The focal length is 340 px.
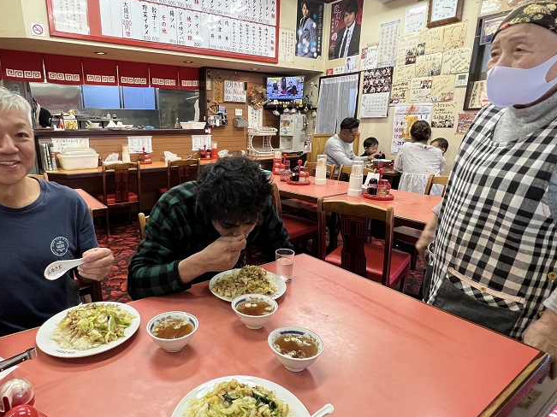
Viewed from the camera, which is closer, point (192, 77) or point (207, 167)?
point (207, 167)

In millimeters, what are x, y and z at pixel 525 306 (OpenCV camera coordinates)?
(904, 368, 1411)

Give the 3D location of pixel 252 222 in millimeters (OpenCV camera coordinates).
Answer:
(-114, 58, 1375)

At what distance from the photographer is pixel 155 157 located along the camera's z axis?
19.1ft

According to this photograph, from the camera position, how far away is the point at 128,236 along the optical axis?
4717 mm

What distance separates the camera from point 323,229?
2.67 metres

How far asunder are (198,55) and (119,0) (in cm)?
136

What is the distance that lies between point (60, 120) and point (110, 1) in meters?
1.86

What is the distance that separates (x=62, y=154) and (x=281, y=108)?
4469 millimetres

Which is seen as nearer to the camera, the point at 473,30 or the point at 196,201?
the point at 196,201

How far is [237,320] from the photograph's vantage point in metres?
1.21

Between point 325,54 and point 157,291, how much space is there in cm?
700

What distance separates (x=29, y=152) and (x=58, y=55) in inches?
188

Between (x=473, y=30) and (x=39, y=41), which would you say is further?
(x=473, y=30)

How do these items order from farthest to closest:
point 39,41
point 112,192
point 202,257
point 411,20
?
point 411,20 → point 112,192 → point 39,41 → point 202,257

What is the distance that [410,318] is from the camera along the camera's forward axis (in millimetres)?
1306

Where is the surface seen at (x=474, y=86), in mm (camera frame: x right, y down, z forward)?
(2738, -1742, 5357)

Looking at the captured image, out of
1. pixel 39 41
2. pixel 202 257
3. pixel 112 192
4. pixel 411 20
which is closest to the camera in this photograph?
pixel 202 257

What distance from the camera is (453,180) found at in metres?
1.72

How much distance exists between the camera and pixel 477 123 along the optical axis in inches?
69.5

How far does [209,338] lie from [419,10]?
6.41 meters

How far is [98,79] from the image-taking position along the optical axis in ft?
17.0

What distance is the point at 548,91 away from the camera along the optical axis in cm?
144
